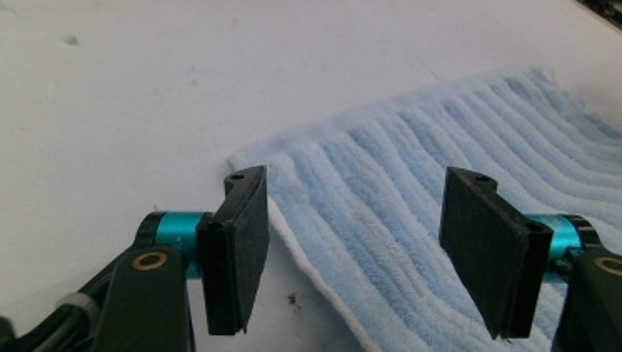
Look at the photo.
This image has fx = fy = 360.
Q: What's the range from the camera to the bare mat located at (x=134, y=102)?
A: 0.158 meters.
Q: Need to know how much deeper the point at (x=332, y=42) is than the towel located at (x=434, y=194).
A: 0.058 meters.
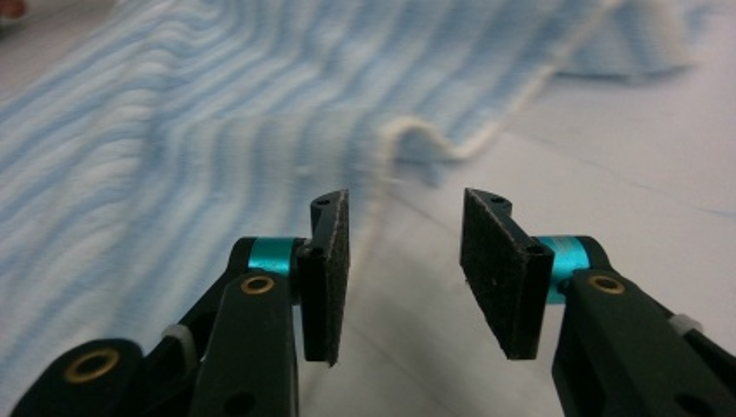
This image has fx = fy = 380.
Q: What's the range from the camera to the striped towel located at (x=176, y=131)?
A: 0.178 meters.
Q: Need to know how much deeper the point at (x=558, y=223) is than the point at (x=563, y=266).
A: 0.060 meters.
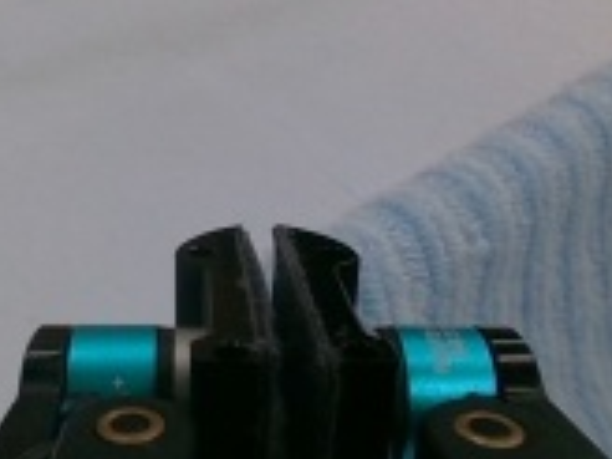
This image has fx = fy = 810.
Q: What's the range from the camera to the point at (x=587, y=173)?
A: 0.204 meters.
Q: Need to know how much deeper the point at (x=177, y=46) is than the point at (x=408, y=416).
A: 0.222 meters.
